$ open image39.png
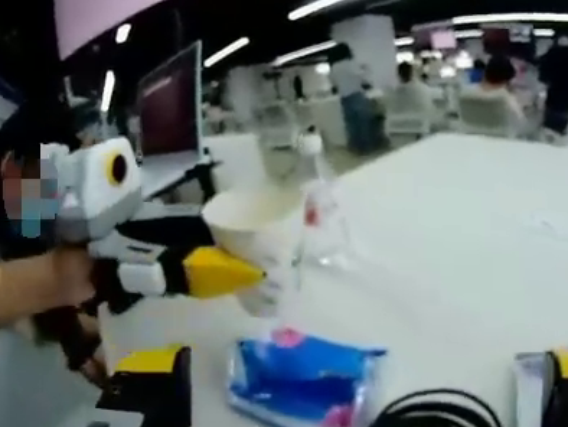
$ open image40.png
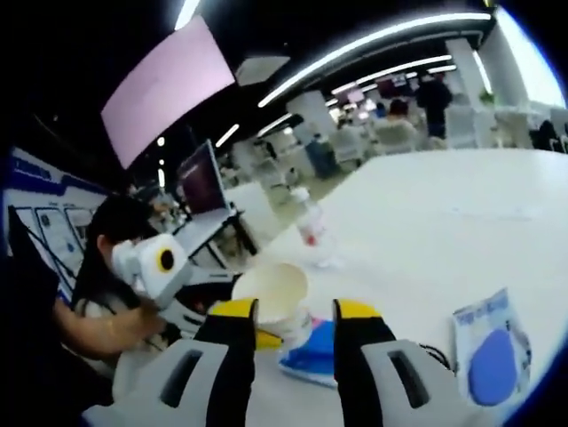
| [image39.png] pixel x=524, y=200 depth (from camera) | 43 centimeters |
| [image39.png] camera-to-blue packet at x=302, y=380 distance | 23 centimeters |
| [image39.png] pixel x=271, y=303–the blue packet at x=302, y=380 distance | 8 centimeters |
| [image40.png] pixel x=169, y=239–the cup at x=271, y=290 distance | 12 centimeters |
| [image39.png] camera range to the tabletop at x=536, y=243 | 32 centimeters |
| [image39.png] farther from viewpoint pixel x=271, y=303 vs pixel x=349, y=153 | pixel x=349, y=153 |
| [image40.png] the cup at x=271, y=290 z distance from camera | 15 centimeters |
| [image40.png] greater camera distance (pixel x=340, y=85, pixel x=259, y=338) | pixel x=340, y=85 |
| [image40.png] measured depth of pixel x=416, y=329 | 19 centimeters |
